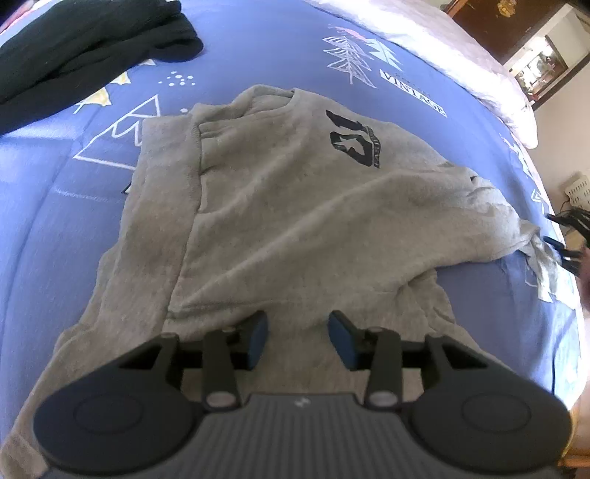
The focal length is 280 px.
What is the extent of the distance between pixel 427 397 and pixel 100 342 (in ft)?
0.454

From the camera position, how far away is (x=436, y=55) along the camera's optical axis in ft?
1.744

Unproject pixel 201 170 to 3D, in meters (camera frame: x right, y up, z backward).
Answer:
(-0.062, 0.052, -0.155)

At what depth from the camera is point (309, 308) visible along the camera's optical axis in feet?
0.514

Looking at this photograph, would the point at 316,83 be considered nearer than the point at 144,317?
No

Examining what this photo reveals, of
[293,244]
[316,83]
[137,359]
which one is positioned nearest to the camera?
[137,359]

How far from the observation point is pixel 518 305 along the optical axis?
0.291 metres

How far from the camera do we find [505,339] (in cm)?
25.0

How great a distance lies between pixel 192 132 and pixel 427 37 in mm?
728

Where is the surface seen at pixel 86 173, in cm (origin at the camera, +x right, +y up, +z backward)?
(-15.3, 5.8, -14.4)

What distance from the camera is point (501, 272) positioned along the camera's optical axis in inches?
11.70

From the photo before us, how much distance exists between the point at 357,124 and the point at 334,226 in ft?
0.431

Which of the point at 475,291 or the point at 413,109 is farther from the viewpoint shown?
the point at 413,109

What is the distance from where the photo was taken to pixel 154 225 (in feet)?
0.434

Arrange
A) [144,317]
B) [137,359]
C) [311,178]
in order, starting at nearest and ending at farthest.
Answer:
[137,359]
[144,317]
[311,178]

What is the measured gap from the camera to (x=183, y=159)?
0.496ft

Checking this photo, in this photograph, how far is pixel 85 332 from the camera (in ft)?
0.340

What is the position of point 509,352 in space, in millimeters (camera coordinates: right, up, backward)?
(249, -117, -246)

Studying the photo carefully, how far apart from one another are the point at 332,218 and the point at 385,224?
0.050m

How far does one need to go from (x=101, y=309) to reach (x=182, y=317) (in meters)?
0.045

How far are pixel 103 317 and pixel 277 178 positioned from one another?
133 mm

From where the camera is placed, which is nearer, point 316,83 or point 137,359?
point 137,359

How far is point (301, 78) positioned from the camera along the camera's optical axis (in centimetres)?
28.3
